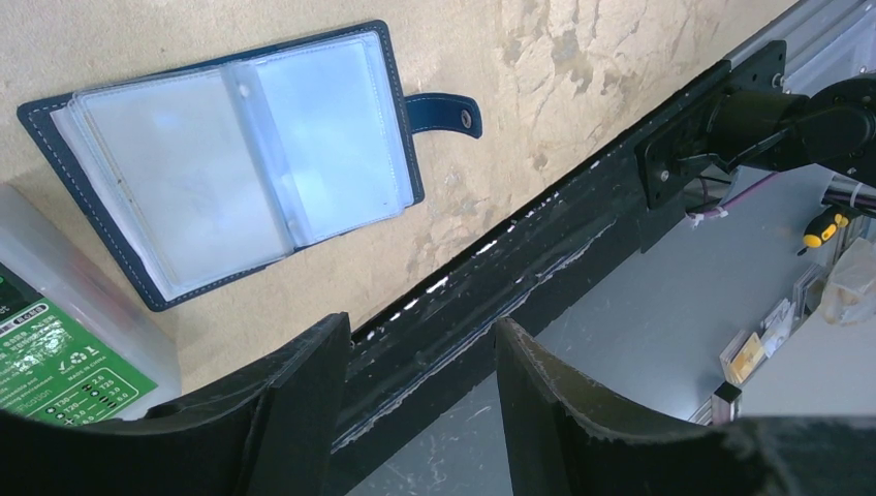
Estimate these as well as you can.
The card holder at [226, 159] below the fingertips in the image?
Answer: no
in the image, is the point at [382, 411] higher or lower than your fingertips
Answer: lower
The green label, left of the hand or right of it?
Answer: left
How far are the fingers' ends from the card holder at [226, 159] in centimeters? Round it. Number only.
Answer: 13
